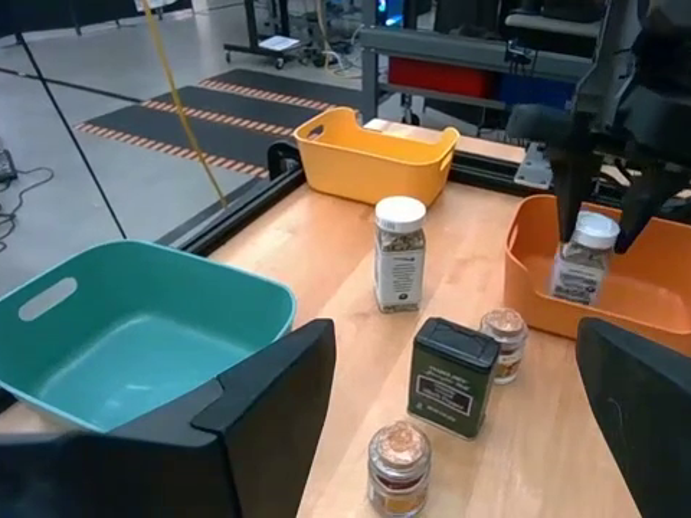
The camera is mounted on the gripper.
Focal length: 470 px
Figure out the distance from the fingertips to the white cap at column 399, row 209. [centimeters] 31.2 centimeters.
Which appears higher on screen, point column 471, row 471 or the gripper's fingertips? The gripper's fingertips.
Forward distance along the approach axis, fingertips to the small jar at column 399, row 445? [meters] 0.134 meters.
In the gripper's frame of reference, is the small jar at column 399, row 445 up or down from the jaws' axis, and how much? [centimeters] Down: 14.7 centimeters.
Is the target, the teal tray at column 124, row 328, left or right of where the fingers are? Left.
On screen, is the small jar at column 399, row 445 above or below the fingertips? Below.
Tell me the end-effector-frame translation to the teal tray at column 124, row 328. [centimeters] Left: 26.9 centimeters, down: 14.4 centimeters, forward: 27.8 centimeters.
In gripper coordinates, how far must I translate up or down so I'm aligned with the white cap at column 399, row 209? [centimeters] Down: 4.1 centimeters.
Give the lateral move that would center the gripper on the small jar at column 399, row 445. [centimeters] Left: 1.6 centimeters.
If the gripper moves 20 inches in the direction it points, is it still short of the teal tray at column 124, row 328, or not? Nope.
